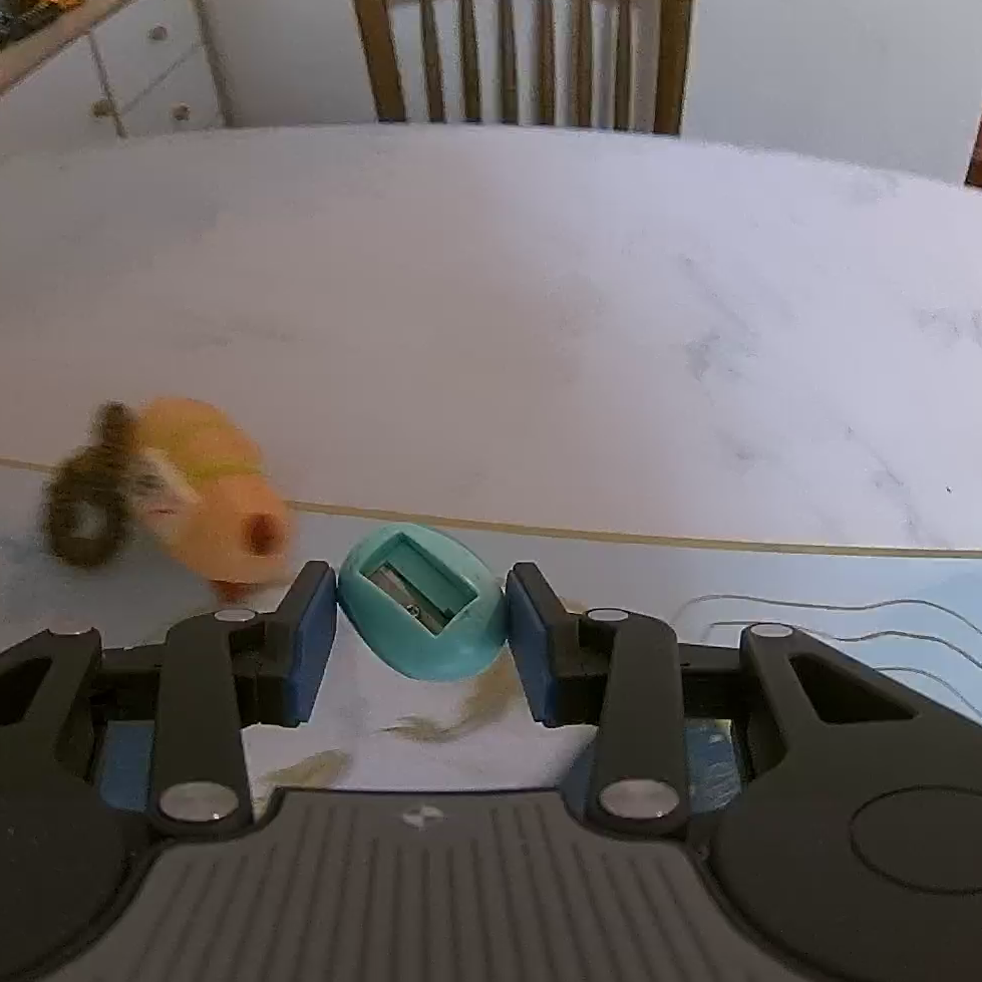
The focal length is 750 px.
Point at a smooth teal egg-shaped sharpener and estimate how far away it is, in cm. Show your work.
Position in the image: (418, 599)
Edges: (362, 541), (486, 665)
Size in the image = √((486 − 362)² + (665 − 541)²) = 175 px
True size ≈ 3.3 cm
Distance = focal length × true size ÷ size in the image = 750 × 3.3 ÷ 175 = 14.1 cm
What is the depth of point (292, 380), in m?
0.322
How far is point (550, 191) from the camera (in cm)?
40.2
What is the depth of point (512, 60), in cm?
95.2
